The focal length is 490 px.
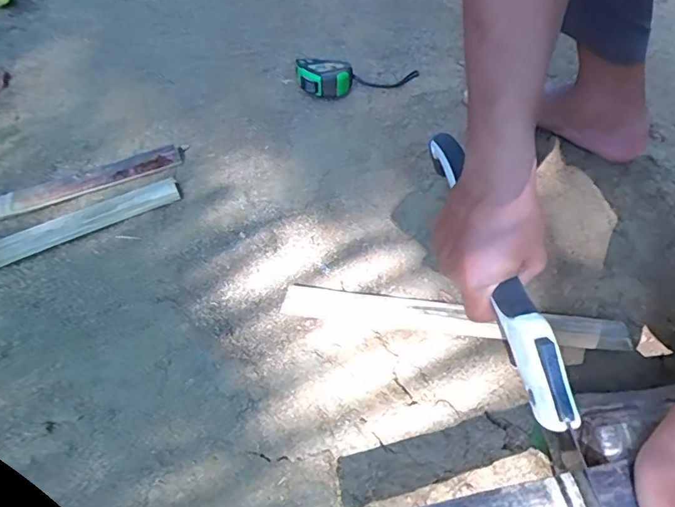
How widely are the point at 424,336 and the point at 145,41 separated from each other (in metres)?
0.744

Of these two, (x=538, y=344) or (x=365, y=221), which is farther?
(x=365, y=221)

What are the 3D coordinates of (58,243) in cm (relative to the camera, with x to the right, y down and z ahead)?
(-33.3, -1.3, 59.5)

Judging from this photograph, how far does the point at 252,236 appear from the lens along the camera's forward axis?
587 mm

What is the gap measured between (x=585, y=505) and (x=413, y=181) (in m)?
0.423

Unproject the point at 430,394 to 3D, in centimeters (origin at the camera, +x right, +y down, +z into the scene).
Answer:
(9.0, 13.5, 46.3)

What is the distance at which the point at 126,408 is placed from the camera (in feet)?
1.512

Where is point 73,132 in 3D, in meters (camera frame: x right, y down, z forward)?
(-0.393, -0.181, 0.742)

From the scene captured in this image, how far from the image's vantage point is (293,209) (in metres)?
0.608

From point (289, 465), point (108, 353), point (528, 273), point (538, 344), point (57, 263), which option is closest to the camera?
point (538, 344)

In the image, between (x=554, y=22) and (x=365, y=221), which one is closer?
(x=554, y=22)

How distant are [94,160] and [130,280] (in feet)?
0.738

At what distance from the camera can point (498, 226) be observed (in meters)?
0.368

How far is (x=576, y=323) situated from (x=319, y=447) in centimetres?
28.8

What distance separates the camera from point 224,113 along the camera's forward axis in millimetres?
730

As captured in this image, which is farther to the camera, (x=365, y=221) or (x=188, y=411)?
(x=365, y=221)

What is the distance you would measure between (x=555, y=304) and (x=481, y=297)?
7.44 inches

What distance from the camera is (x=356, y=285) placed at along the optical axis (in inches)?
21.58

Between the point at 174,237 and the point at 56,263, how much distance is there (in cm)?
14.3

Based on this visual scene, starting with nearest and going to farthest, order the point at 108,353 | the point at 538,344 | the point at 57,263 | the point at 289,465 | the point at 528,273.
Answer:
the point at 538,344 < the point at 528,273 < the point at 289,465 < the point at 108,353 < the point at 57,263

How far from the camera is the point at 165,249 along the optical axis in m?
0.576

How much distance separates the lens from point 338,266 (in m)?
0.568

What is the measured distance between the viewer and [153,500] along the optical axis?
420 millimetres
